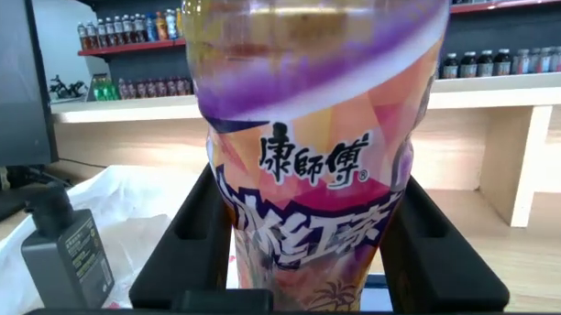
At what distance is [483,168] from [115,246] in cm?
54.2

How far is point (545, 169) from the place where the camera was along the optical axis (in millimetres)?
433

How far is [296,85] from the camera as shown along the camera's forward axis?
0.198ft

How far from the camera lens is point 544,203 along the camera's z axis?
0.463 m

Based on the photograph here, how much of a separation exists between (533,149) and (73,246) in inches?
20.60

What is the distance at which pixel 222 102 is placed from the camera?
67 millimetres

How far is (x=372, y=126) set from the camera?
67 millimetres

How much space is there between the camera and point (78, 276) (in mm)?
299

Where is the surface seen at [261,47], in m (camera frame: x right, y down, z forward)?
(-0.004, -0.021, 0.058)

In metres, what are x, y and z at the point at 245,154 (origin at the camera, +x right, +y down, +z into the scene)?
(-0.008, -0.001, 0.072)

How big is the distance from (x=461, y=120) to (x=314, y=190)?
0.478 m

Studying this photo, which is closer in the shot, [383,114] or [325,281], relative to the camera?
[383,114]

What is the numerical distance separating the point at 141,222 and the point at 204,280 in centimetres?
38.6

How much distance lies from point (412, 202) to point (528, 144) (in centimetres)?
37.5

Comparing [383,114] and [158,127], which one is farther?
[158,127]

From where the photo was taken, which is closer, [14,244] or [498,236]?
[14,244]

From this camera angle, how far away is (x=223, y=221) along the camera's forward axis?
9.2 centimetres

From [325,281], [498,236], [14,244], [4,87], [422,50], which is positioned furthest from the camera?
[4,87]

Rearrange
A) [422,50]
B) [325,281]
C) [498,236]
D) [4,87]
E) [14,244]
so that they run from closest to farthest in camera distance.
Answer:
[422,50]
[325,281]
[14,244]
[498,236]
[4,87]

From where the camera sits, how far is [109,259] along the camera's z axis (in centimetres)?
36.0

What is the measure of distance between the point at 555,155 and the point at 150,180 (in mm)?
565

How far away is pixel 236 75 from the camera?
63 millimetres

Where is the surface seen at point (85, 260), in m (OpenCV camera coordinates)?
(-0.199, 0.105, 0.307)
